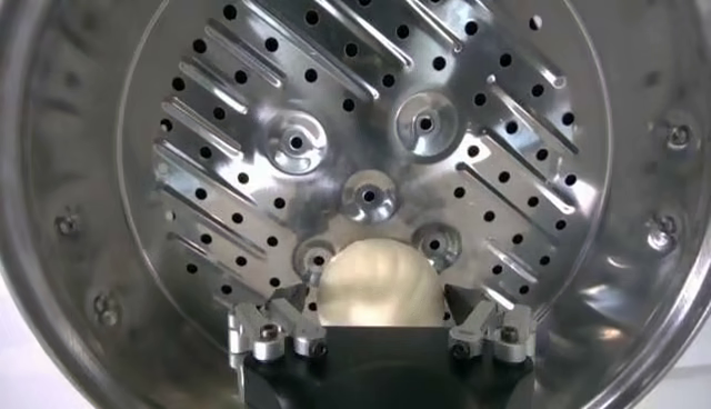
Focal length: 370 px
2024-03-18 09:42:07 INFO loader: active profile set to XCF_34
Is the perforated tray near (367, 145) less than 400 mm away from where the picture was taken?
yes
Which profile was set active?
XCF_34
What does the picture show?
It looks into a round, shiny metal drum or vessel with a perforated, ridged back, with a black and silver device and a pale rounded piece at the bottom.
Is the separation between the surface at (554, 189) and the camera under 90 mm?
no
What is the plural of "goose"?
Geese
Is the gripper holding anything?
A pale, rounded piece sits between the silver brackets, but it's unclear whether it is being held or is part of the gripper.
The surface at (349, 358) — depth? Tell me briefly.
145 mm or so.
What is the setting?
It is the inside of a round, shiny metal drum or vessel.
